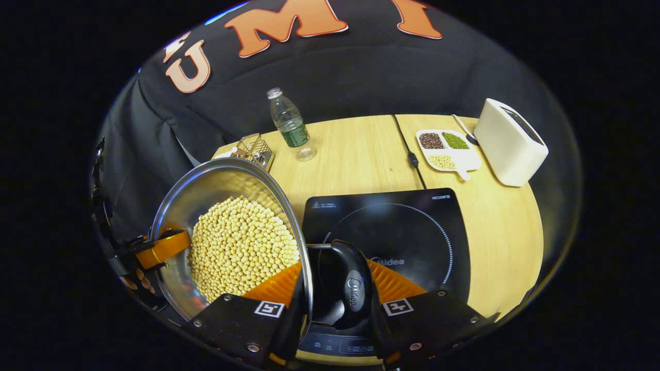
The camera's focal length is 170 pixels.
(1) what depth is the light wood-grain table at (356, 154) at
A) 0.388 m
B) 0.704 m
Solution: A) 0.388 m
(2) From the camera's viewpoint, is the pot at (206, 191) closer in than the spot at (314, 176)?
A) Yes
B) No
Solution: A) Yes
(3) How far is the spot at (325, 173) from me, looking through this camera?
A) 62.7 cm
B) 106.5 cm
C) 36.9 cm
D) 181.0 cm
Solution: C) 36.9 cm
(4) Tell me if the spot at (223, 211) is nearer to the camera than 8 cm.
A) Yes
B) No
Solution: B) No
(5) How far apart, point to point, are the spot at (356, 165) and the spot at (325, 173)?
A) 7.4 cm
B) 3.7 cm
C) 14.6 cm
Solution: A) 7.4 cm
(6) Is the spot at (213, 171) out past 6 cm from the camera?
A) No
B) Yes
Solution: B) Yes
